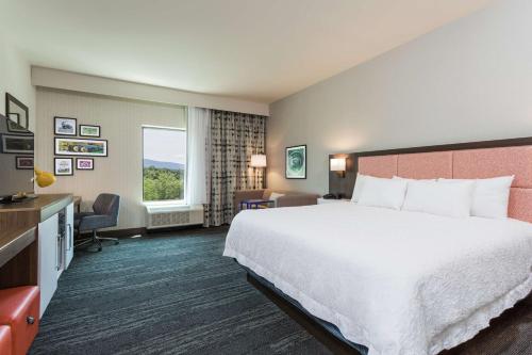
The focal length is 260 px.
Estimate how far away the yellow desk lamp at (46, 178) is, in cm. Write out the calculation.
Edge pixels: (34, 179), (55, 179)
Actual size ≈ 23.8 cm
Apparent size = 55 - 34 = 21 px
Depth = focal length · actual size / apparent size = 260 · 23.8 / 21 = 294.7 cm
